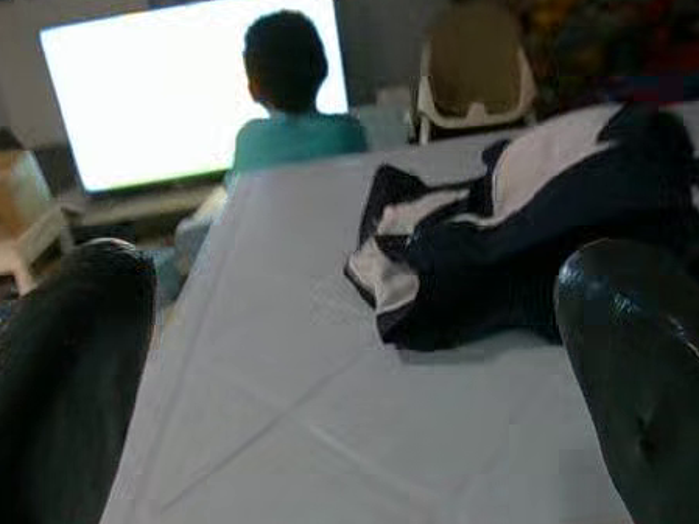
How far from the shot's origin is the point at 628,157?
0.38 metres

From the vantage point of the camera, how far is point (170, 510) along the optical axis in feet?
0.91

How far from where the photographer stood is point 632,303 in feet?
0.27

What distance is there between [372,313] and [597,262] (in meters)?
0.34

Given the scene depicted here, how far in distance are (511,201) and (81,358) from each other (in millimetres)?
395

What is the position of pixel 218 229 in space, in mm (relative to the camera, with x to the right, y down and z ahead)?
(-141, -35, 675)

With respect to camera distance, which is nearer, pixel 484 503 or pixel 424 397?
pixel 484 503

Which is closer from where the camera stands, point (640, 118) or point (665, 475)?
point (665, 475)

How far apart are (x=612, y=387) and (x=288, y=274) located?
443 mm

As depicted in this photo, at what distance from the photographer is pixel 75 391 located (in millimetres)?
68

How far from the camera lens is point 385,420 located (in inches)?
12.58

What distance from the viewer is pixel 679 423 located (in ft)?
0.24

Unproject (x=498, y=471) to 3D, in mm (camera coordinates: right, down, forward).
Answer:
(64, 91, 279)

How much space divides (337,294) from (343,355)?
3.59 inches

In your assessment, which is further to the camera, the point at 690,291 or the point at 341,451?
the point at 341,451

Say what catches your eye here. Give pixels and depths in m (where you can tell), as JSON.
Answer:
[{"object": "bright screen", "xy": [187, 81]}, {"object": "garment", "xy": [545, 226], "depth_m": 0.379}]

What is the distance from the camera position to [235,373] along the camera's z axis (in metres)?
0.38

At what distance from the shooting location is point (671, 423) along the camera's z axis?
74mm
